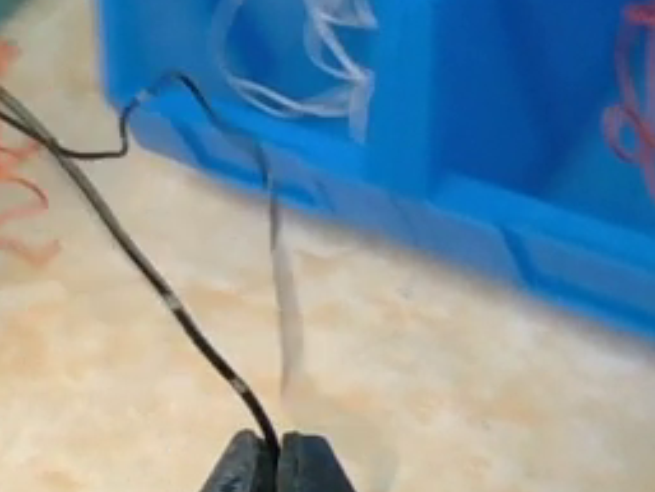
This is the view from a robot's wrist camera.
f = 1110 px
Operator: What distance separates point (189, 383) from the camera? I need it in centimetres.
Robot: 41.6
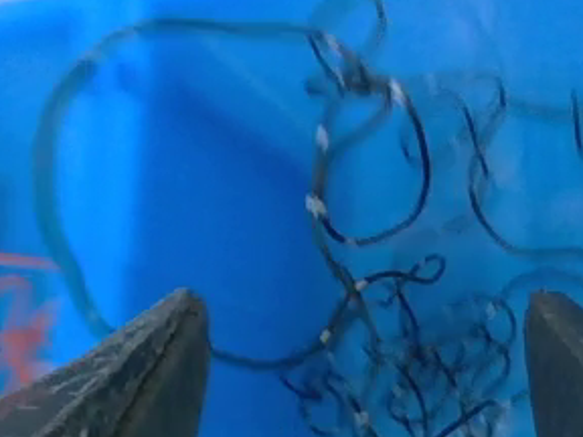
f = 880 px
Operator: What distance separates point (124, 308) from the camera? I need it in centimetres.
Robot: 22.7
